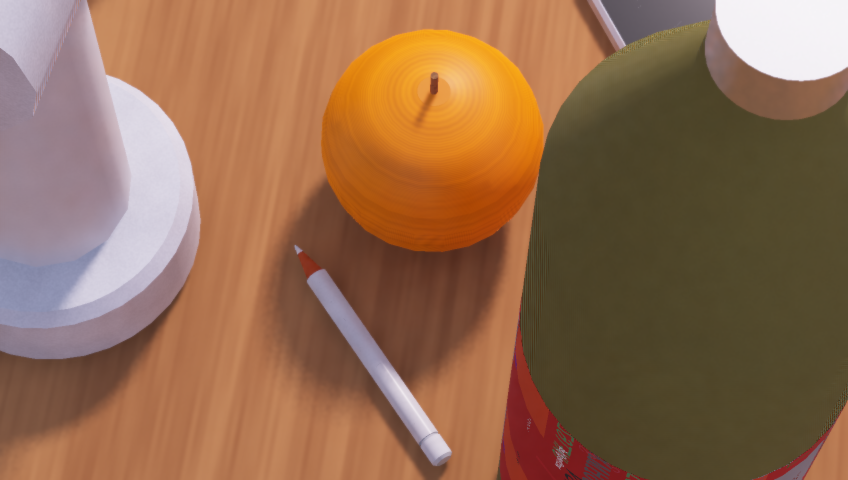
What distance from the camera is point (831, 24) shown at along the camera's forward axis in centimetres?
39.9

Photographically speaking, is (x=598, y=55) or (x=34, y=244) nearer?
(x=34, y=244)

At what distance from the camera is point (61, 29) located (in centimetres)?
53.7

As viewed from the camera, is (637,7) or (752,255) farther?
(637,7)

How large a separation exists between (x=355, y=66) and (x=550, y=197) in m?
0.23

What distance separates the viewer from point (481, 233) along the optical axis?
2.255 feet

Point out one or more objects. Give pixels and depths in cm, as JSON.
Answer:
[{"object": "pen", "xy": [375, 361], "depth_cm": 69.4}]

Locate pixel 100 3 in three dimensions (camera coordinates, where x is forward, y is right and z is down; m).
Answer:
(0.759, -0.117, -0.085)

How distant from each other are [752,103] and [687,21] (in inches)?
13.73

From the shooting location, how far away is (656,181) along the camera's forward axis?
0.43 metres

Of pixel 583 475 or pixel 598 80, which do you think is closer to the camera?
pixel 598 80

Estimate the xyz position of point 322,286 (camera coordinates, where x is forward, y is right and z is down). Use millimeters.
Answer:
(705, -34, 16)

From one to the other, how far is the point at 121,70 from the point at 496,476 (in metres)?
0.20

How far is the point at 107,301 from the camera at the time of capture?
0.67 m

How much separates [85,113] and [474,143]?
0.414 feet

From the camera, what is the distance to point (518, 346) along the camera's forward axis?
1.801 ft

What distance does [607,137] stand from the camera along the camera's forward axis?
0.45 meters

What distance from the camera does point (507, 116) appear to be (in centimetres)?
67.2
